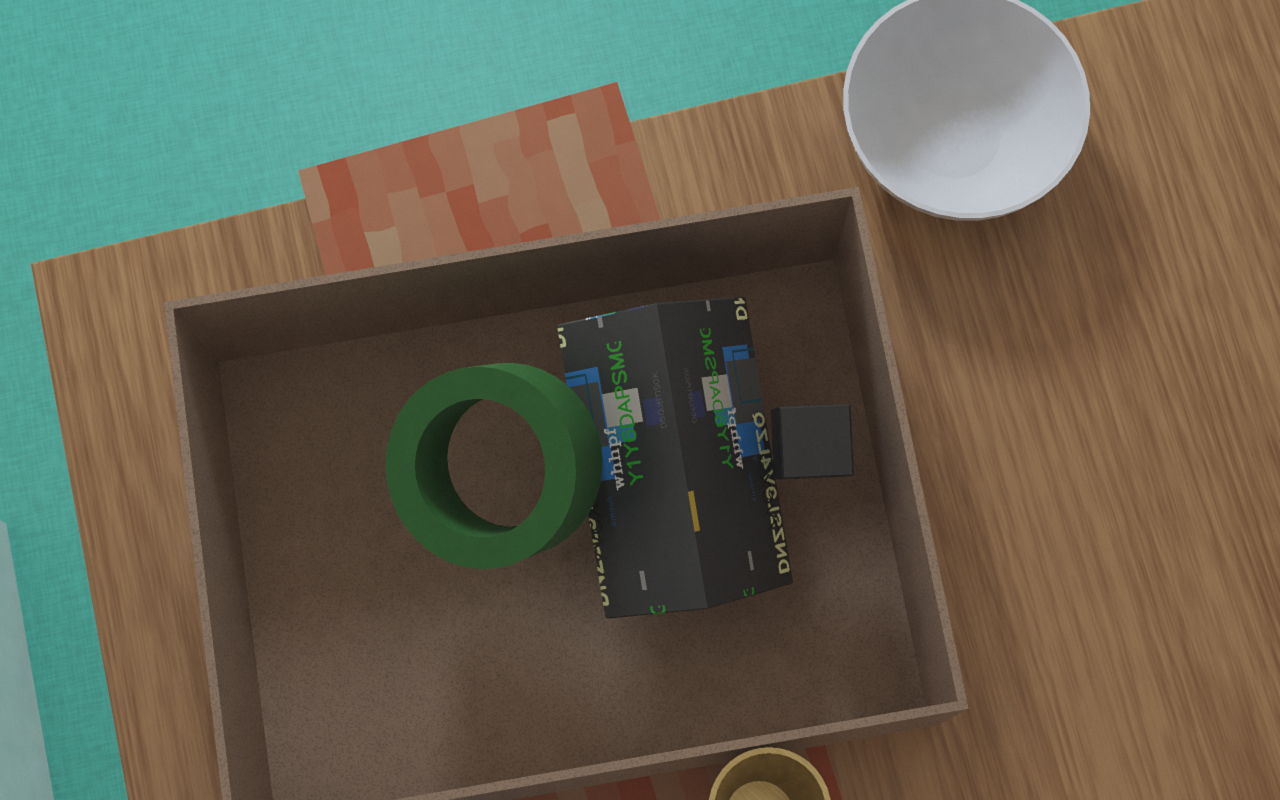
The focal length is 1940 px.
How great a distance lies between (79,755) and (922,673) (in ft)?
3.218

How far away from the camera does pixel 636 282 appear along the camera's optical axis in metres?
1.198

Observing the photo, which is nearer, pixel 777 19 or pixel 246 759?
pixel 246 759

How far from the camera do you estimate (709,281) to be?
1.219 m

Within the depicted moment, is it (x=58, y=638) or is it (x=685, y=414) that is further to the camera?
(x=58, y=638)

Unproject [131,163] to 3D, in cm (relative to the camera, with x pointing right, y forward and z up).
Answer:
(-51.3, 195.9, 23.9)

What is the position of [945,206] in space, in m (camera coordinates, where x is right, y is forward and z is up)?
(0.191, 1.212, 0.121)

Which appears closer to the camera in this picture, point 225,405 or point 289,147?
point 225,405

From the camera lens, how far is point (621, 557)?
1087mm

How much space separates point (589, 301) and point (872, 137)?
20.7 cm

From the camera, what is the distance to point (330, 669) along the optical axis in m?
1.163

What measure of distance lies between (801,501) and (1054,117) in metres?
0.291

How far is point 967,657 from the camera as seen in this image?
116.5 cm

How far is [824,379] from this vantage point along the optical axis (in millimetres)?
1203

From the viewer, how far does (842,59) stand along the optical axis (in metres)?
1.980

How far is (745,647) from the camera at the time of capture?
116.4 cm

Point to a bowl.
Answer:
(966, 106)

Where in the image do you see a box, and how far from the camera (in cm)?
(678, 457), 105.8 cm

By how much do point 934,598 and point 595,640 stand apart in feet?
0.718
